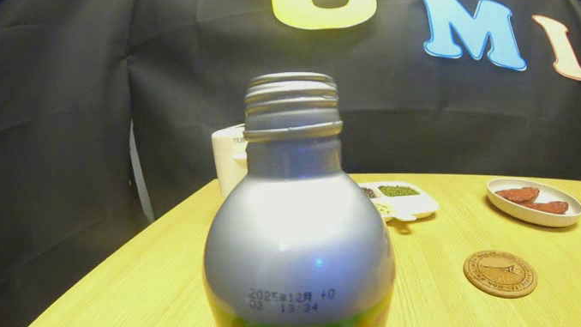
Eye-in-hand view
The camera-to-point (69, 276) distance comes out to 0.503 metres.
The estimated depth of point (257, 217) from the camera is 0.075 metres.
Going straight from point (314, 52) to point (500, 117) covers 0.508 metres.
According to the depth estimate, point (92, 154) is 0.616 metres from the camera.
